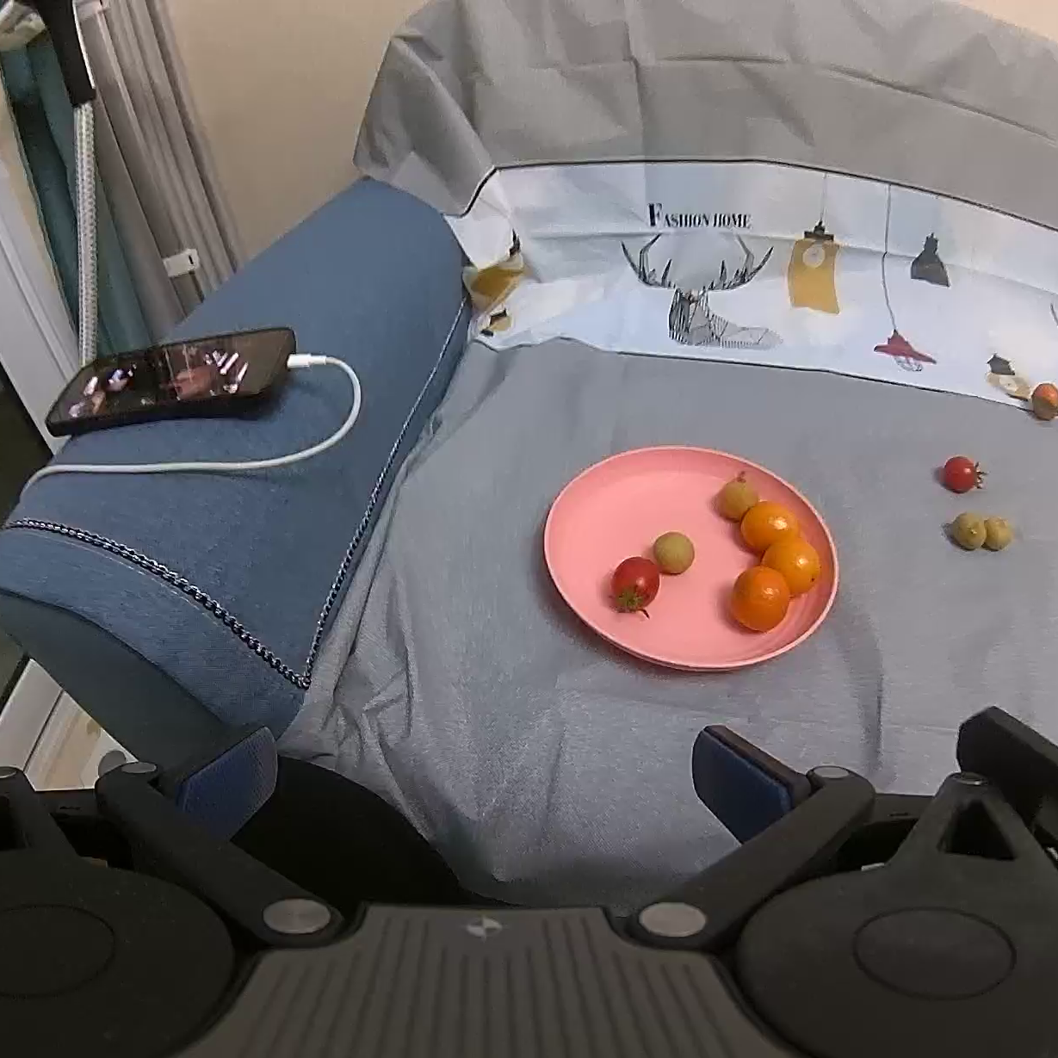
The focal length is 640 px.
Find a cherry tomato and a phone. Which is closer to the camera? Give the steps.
Cherry tomato: pixel (636, 577), depth ~ 38.2 cm
Phone: pixel (220, 374), depth ~ 33.3 cm
Comparison: 33.3 < 38.2
Closer: phone
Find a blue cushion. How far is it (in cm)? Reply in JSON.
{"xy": [220, 577], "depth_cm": 28.7}
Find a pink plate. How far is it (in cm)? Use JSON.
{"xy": [622, 503], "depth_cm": 45.0}
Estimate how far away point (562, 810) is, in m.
0.321
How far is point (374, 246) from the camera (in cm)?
51.9
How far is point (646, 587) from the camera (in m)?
0.381
